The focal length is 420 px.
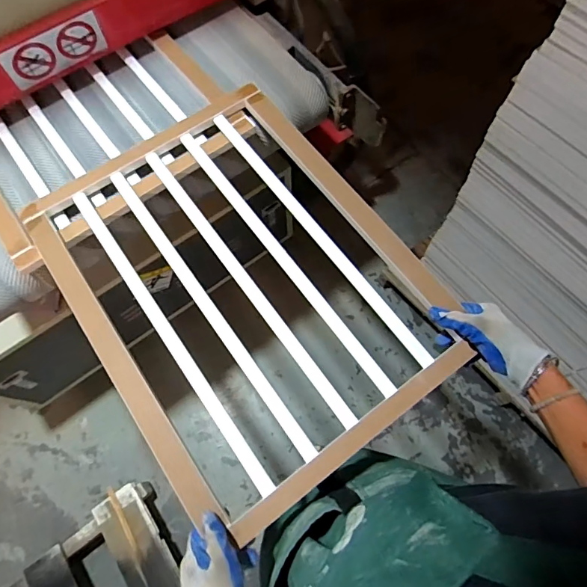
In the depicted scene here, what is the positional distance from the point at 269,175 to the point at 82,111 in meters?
0.412

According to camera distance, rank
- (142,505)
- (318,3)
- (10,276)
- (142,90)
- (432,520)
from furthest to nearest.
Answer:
(142,505) > (318,3) > (142,90) > (10,276) > (432,520)

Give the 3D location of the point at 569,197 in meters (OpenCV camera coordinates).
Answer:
(0.474, -0.168, 0.732)

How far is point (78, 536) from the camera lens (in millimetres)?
1312

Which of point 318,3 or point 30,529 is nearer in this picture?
point 318,3

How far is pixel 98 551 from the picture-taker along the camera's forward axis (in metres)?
1.406

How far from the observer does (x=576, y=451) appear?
0.469 meters

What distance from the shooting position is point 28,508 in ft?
4.734

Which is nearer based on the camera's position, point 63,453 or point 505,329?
point 505,329

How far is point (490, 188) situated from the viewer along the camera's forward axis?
0.901 meters

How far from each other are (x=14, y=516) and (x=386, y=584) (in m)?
1.638

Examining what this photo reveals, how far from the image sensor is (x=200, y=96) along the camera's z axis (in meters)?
0.815

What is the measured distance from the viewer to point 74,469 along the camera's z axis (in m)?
1.469

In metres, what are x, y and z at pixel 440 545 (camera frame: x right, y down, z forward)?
(0.094, 0.160, 0.277)

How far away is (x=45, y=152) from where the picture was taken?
0.783 meters

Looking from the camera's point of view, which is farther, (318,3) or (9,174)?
(318,3)

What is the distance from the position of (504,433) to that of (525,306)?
618 mm

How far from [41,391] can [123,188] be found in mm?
1006

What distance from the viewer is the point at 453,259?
119.9 centimetres

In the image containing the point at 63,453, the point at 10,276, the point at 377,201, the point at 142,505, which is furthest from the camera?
the point at 377,201

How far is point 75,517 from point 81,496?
6.3 centimetres

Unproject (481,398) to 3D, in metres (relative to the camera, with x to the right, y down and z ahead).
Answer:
(0.669, 0.371, 1.530)

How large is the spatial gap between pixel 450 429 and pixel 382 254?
1067 millimetres
